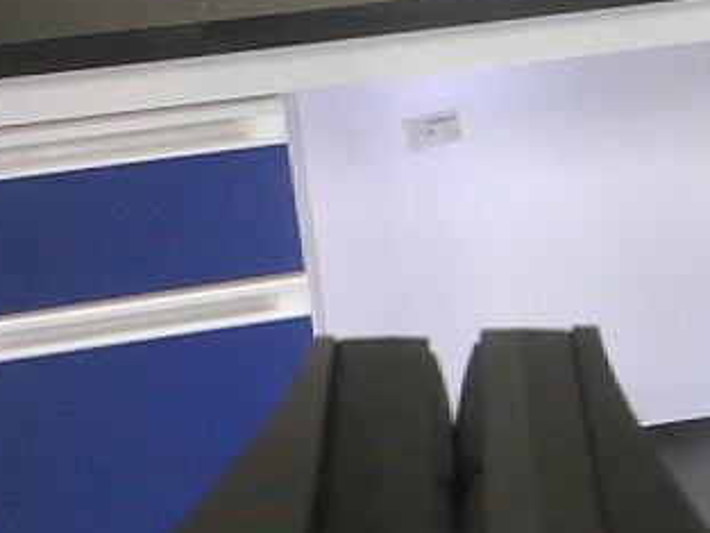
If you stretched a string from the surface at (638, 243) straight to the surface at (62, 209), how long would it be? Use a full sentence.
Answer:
The surface at (638, 243) and the surface at (62, 209) are 72.3 cm apart.
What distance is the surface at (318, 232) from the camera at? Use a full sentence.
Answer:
Relative to the camera, the surface at (318, 232) sits at a depth of 124.9 cm.
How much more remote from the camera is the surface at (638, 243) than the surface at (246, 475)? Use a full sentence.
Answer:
Along the optical axis, the surface at (638, 243) is offset behind the surface at (246, 475) by 119.7 cm.
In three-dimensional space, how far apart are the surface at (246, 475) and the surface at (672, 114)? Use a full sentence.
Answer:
Going straight from the surface at (246, 475) to the surface at (672, 114) covers 118.3 cm.
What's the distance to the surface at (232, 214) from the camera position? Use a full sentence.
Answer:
The depth of the surface at (232, 214) is 81.8 cm.
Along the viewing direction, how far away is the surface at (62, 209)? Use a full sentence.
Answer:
Relative to the camera, the surface at (62, 209) sits at a depth of 80.6 cm.
